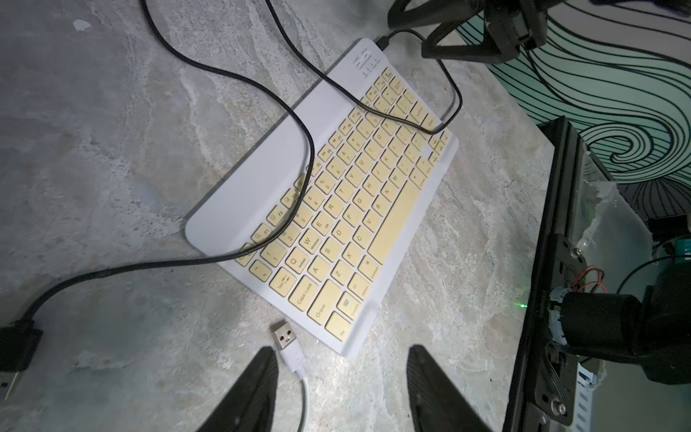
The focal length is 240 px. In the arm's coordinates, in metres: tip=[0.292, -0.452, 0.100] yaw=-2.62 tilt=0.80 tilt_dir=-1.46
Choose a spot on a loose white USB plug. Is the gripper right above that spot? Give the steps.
Loose white USB plug: at (287, 341)
Going straight down, the gripper lands at: (295, 325)
Gap right in the image ~ -0.005 m
Gap up in the image ~ -0.010 m
Image right, in the arm's axes = (cos(yaw), sin(yaw)) = (cos(-2.62), sin(-2.62)) = (-0.867, -0.498)
Image up, in the arm's axes = (-sin(yaw), cos(yaw)) = (0.498, -0.867)
Move = gap right * image right + gap up * image up = -0.005 * (-0.867, -0.498) + (-0.010) * (0.498, -0.867) = (-0.001, 0.011) m
New position = tip + move = (0.292, -0.452) + (-0.001, 0.011) = (0.291, -0.441) m
Distance to move = sqrt((-0.001)**2 + 0.011**2) = 0.011 m
Lined up (within 0.02 m)? 0.011 < 0.02, so yes
